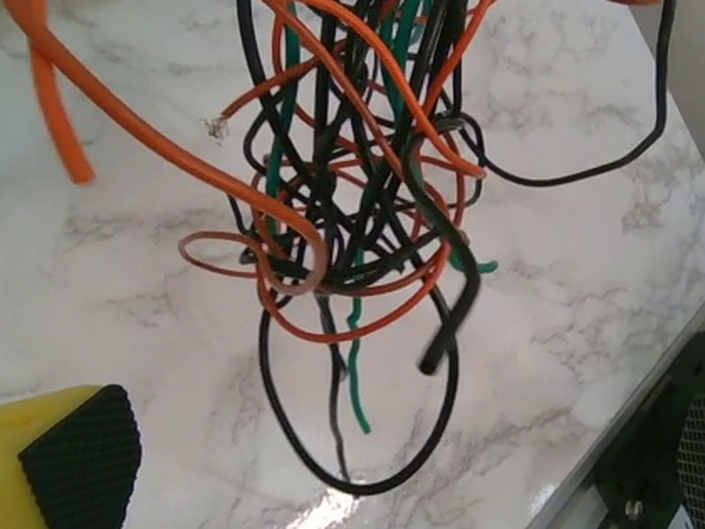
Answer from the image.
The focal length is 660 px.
1. What's the distance from my viewpoint to point x=360, y=464?
A: 110.2cm
B: 61.0cm
C: 199.2cm
D: 33.7cm
D
2. Could you tell me how far apart point x=625, y=314 and point x=576, y=195 really are?
A: 3.2cm
B: 5.6cm
C: 9.8cm
C
3. Point x=219, y=329 or point x=576, y=195: which one is nearer the camera?
A: point x=576, y=195
B: point x=219, y=329
B
4. Give the 3D distance separating point x=9, y=130 and point x=430, y=407.
A: 223.4cm
B: 51.6cm
C: 24.8cm
D: 107.4cm
C
